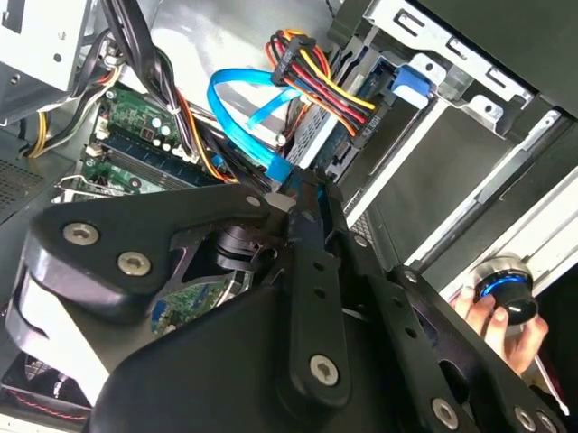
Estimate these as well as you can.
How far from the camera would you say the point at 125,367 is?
5.5 centimetres

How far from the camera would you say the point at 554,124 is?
15.8 centimetres

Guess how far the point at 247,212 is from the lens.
10.5 centimetres

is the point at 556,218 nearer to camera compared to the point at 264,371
No

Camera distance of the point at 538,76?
14.2 centimetres

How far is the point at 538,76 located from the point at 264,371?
15.5 centimetres

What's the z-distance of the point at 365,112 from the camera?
16.6 centimetres

